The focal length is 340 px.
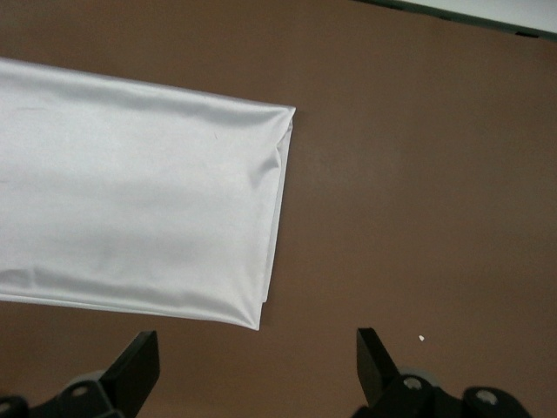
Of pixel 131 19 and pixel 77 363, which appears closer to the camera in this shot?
pixel 131 19

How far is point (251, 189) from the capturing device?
524mm

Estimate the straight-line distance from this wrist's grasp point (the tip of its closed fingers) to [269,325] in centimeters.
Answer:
41.1

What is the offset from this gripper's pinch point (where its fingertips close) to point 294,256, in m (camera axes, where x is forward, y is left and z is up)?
(0.383, -0.034, -0.015)

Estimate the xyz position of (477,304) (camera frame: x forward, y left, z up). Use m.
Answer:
(0.585, -0.345, -0.164)

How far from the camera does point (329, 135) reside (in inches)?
20.99

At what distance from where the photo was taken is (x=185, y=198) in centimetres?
51.8

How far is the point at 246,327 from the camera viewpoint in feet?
1.807

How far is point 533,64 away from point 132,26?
2.101 feet

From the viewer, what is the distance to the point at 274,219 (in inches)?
20.94

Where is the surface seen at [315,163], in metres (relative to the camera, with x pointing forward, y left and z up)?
(0.535, -0.056, 0.075)

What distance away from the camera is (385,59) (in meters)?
0.530

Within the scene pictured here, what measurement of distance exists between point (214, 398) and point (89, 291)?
0.877 ft

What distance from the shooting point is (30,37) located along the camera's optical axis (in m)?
0.480

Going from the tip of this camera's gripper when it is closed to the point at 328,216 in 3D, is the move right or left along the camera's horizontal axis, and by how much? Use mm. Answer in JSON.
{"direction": "right", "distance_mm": 88}

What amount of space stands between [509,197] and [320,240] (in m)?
0.335

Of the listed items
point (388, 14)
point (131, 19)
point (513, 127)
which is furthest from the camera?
point (513, 127)

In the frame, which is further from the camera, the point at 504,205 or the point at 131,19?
the point at 504,205

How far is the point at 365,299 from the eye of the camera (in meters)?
0.565

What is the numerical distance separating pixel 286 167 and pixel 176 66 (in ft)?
0.737

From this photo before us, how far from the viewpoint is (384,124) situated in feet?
1.770

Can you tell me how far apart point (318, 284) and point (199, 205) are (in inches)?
9.05

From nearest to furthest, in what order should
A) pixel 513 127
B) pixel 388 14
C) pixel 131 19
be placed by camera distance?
1. pixel 131 19
2. pixel 388 14
3. pixel 513 127

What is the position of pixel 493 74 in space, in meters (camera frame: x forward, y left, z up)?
(0.548, -0.351, 0.223)

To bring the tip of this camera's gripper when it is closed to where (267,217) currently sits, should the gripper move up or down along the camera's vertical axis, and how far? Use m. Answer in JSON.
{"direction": "up", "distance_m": 0.049}

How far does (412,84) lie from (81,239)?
57.2 centimetres
